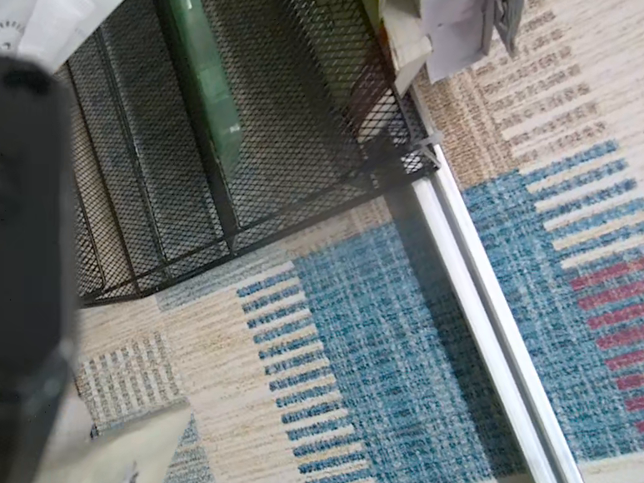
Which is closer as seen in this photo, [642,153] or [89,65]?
[642,153]

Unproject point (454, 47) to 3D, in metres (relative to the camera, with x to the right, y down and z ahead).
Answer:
(0.083, -0.126, 0.453)

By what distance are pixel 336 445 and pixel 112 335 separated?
0.808 ft

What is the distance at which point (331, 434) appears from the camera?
550 millimetres

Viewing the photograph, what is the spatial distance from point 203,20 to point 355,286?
261 millimetres

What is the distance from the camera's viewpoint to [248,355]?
1.846 ft

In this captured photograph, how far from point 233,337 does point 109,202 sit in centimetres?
19.1

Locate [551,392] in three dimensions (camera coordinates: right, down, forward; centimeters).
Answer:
(16.6, 11.2, 52.6)

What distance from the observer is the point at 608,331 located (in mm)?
521

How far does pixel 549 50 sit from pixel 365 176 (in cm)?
16.0

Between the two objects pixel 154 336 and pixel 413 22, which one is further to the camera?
pixel 154 336

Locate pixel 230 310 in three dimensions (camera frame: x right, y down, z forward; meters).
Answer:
(-0.092, 0.064, 0.567)

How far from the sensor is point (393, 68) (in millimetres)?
384

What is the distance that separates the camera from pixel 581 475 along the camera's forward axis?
20.49 inches

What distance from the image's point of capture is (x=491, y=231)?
1.757 feet

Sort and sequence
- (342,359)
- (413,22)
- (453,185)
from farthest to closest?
(342,359) > (453,185) > (413,22)

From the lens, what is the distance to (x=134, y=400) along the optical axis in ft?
1.870

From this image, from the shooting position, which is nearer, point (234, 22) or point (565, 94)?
point (565, 94)

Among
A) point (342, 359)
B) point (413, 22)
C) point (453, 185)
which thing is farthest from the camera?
point (342, 359)

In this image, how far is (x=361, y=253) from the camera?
0.553 m

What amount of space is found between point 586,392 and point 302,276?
226mm

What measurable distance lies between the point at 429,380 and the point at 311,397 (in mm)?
101

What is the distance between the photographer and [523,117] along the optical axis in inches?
21.02
